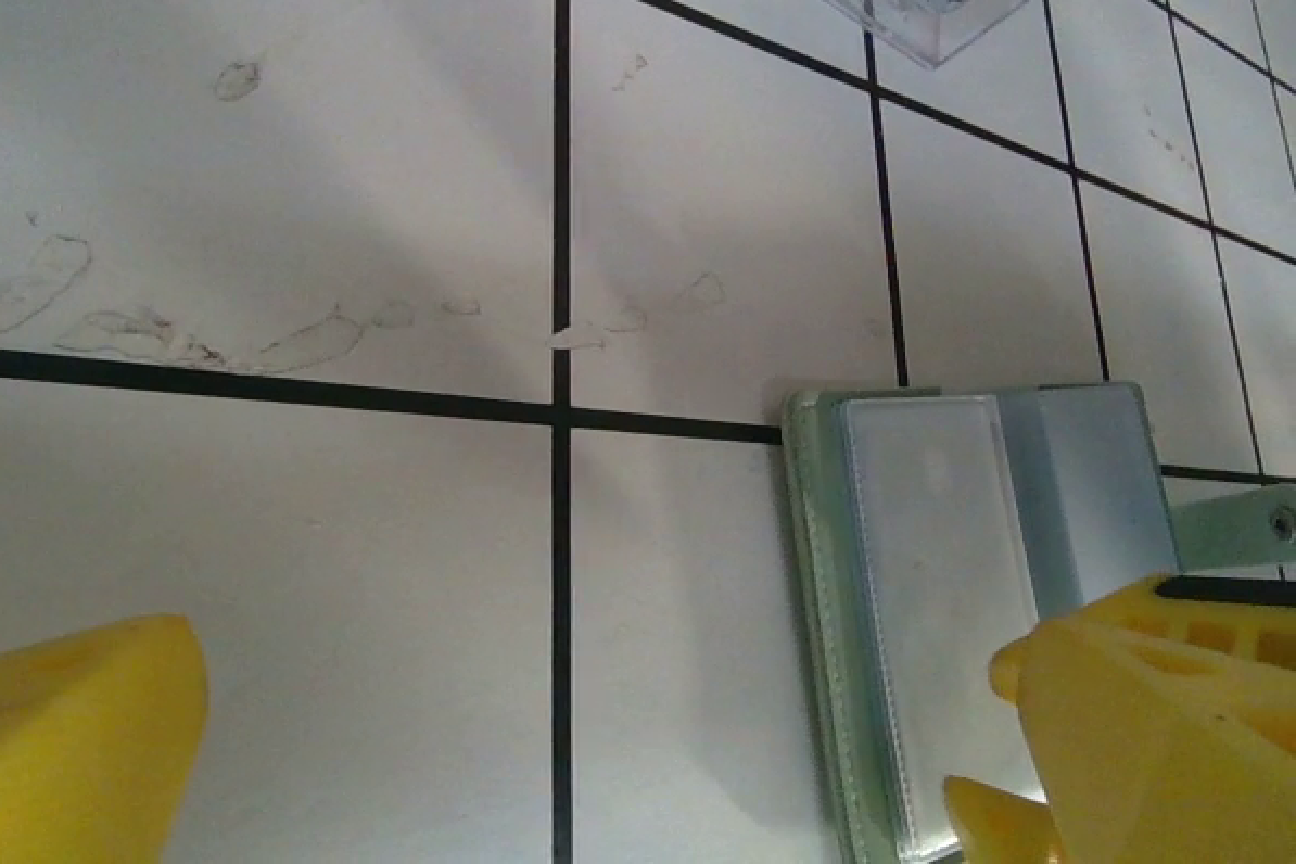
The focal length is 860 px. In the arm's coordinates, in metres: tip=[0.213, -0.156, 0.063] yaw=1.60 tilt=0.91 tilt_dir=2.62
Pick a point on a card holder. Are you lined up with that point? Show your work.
Card holder: at (969, 613)
Going straight down, the gripper lands at: (416, 638)
Offset right in the picture: about 0.128 m
Offset up in the picture: about 0.002 m
Picture right, in the arm's axes = (cos(yaw), sin(yaw)) = (cos(1.60), sin(1.60)) = (-0.029, 1.000)
Picture up, in the arm's axes = (-sin(yaw), cos(yaw)) = (-1.000, -0.029)
Move = offset right * picture right + offset up * picture up = 0.128 * (-0.029, 1.000) + 0.002 * (-1.000, -0.029) = (-0.006, 0.128) m
New position = tip + move = (0.213, -0.156) + (-0.006, 0.128) = (0.207, -0.028) m
Distance to move = sqrt((-0.006)^2 + 0.128^2) = 0.128 m
Lined up (within 0.02 m)? 0.128 >= 0.02, so no
